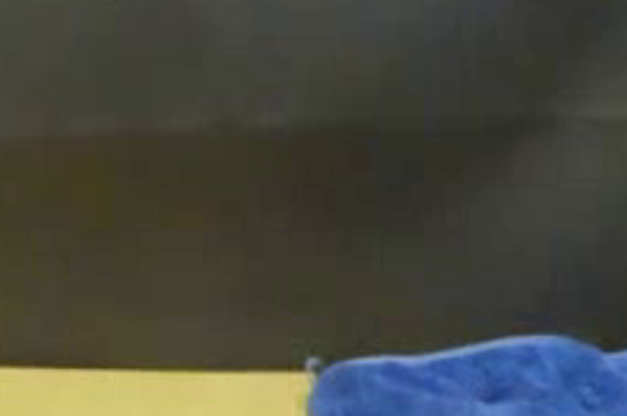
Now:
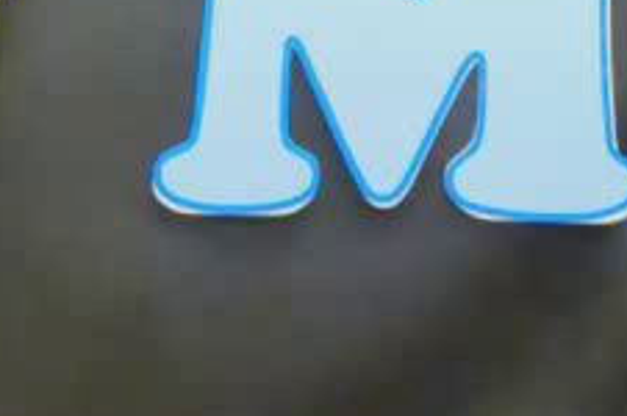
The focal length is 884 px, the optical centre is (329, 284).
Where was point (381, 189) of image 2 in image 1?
out of view
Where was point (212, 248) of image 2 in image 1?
out of view
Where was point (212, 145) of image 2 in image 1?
out of view
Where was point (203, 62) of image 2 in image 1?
out of view
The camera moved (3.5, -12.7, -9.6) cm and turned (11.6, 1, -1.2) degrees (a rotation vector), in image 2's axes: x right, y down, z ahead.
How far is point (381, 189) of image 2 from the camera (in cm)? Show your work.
Same point in image 1: out of view, so can't triangulate
Depth by eye ≈ 67.1 cm
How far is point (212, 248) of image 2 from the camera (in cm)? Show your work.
Same point in image 1: out of view, so can't triangulate
Depth by eye ≈ 66.5 cm
